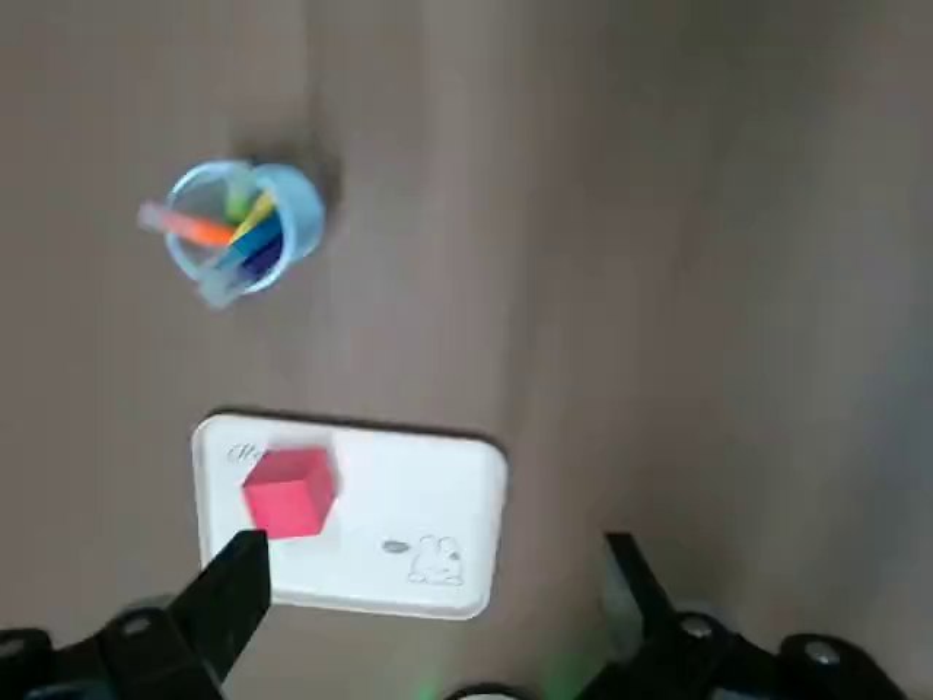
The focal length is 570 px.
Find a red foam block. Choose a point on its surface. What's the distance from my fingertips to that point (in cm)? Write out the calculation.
Where the fingertips would meet: pixel (439, 541), depth ~ 15.6 cm
Red foam block: pixel (287, 492), depth ~ 50.4 cm
Forward = object depth - fingertip depth = 50.4 - 15.6 = 34.8 cm
Right of the fingertips ~ -15.4 cm
Down from the fingertips ~ 6.9 cm
Distance = sqrt(forward**2 + right**2 + down**2) = sqrt(34.8**2 + (-15.4)**2 + 6.9**2) = 38.7 cm
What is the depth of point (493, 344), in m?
0.52
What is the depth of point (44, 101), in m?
0.46
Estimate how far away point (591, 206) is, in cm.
47.4
